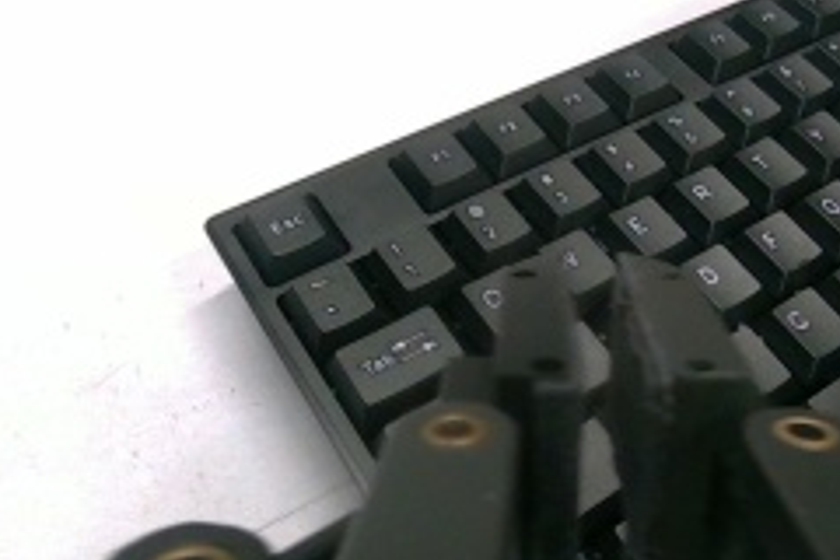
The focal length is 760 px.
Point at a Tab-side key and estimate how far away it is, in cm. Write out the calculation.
Position in the image: (397, 355)
Edge pixels: (343, 402), (447, 330)
Size in pixels = √((447 - 343)² + (402 - 330)²) = 126 px
Physical size ≈ 2.4 cm
Depth = focal length × physical size / size in pixels = 760 × 2.4 / 126 = 14.5 cm
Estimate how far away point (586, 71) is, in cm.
19.3
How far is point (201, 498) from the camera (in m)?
0.15
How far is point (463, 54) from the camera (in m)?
0.22
